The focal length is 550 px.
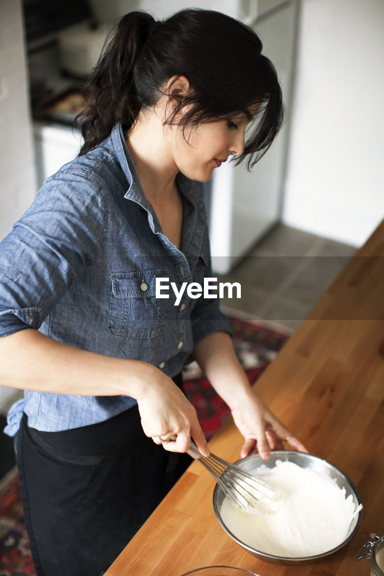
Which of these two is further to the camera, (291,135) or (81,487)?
(291,135)

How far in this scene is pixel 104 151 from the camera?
824 mm

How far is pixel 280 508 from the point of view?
820mm

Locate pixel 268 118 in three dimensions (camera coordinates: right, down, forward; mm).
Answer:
(119, -264, 855)

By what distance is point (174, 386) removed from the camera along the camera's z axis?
71 cm

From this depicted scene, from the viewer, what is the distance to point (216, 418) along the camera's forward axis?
1.98 metres

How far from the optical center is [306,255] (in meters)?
3.01

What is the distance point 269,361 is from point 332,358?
43.6 inches

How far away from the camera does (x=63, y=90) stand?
2.55 meters

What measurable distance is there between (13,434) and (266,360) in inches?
55.3

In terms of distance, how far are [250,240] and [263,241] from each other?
0.17m

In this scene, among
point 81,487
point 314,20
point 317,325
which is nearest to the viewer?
point 81,487

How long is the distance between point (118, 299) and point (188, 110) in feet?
0.94

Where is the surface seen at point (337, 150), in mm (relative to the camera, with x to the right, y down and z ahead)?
(787, -746, 2984)

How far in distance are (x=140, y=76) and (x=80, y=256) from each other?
0.98 ft

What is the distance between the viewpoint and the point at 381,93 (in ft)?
9.07

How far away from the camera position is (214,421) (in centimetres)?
197

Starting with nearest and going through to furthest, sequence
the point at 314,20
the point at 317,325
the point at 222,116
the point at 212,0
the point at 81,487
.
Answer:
the point at 222,116
the point at 81,487
the point at 317,325
the point at 212,0
the point at 314,20

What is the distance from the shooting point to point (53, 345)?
67 cm

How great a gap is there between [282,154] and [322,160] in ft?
0.76

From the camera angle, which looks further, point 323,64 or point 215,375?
point 323,64

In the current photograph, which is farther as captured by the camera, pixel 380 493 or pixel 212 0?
pixel 212 0

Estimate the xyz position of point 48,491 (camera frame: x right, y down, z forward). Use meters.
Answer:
(-0.25, 0.35, 0.96)
